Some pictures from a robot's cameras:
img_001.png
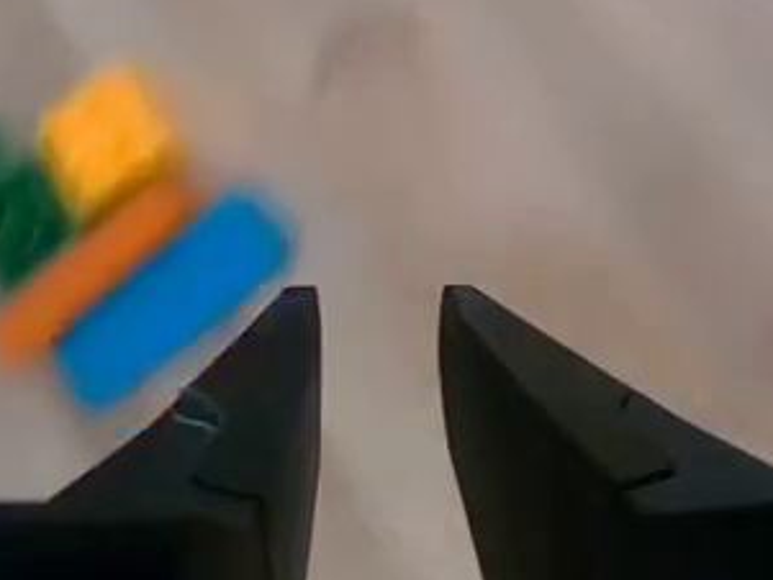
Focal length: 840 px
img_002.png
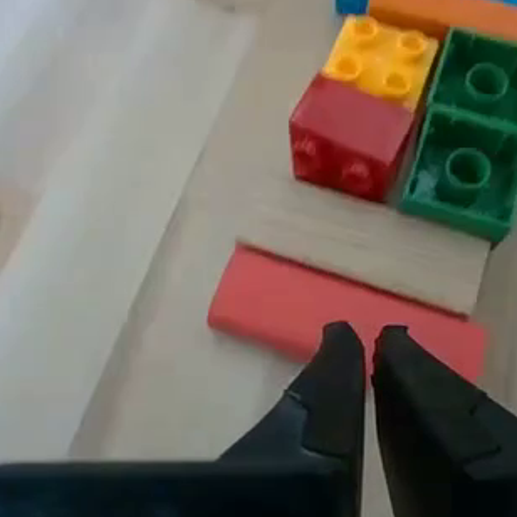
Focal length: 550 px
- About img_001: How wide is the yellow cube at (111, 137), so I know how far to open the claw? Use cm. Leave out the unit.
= 3.8
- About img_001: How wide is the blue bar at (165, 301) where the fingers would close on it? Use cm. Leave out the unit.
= 2.5
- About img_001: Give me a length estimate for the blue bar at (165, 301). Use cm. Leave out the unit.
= 8.0
